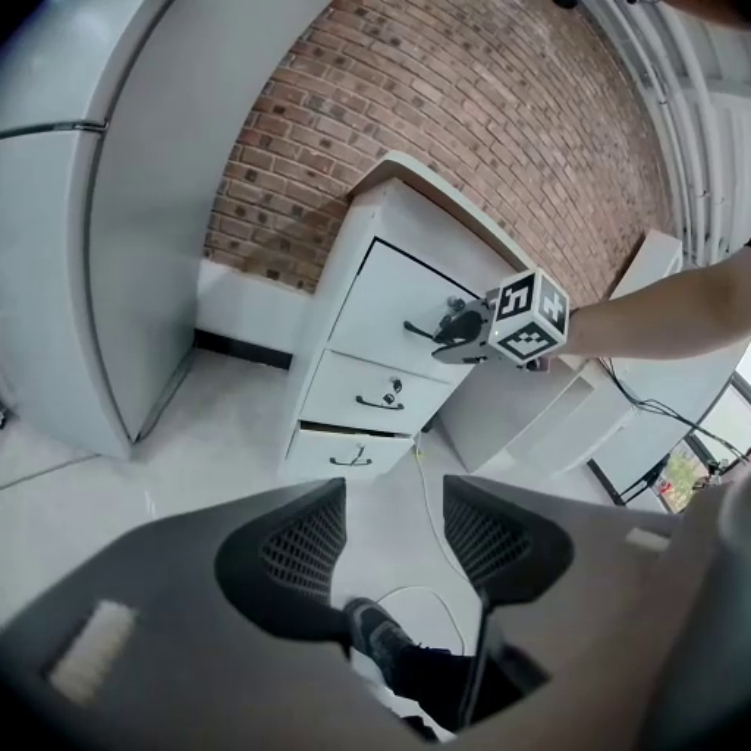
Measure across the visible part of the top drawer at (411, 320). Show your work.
Real span: about 17.8 cm
Edge pixels: (392, 365), (434, 271)
Apparent span = sqrt((434 - 392)^2 + (365 - 271)^2) = 103 px
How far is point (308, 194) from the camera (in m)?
0.587
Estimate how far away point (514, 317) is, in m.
0.219
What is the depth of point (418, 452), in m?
0.947
